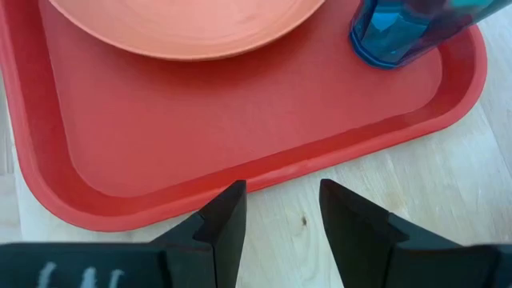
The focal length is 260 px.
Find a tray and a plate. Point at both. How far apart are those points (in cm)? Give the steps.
Tray: at (142, 130), depth: about 19.2 cm
Plate: at (187, 30), depth: about 20.0 cm
Offset in the image plane: about 8.4 cm
Depth offset = 20.0 - 19.2 = 0.8 cm
Straight-line distance = sqrt(offset in the image plane^2 + depth offset^2) = sqrt(8.4^2 + 0.8^2) = 8.4 cm
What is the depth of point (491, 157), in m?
0.204
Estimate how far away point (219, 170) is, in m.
0.190
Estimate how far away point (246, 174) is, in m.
0.176
